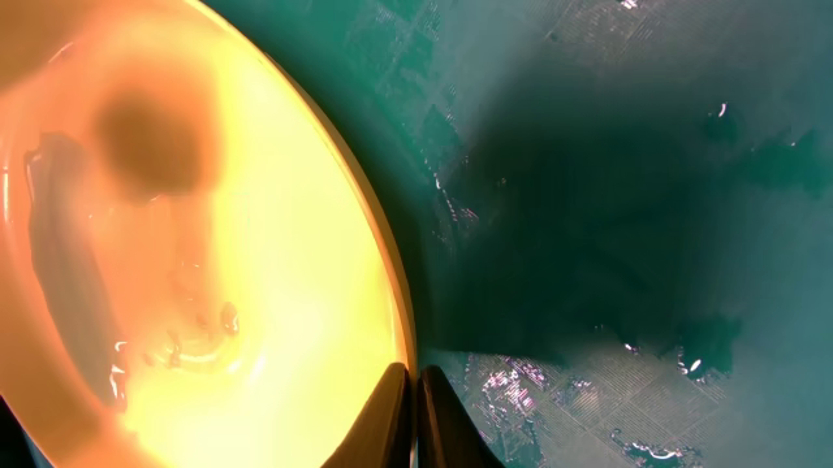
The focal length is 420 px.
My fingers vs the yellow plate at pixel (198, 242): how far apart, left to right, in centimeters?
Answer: Laterally, the yellow plate at pixel (198, 242) lies away from the gripper tips by 6.7 centimeters to the left.
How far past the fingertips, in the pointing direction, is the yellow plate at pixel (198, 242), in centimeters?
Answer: Along the gripper's pointing direction, the yellow plate at pixel (198, 242) lies ahead of the fingertips by 4.6 centimeters.
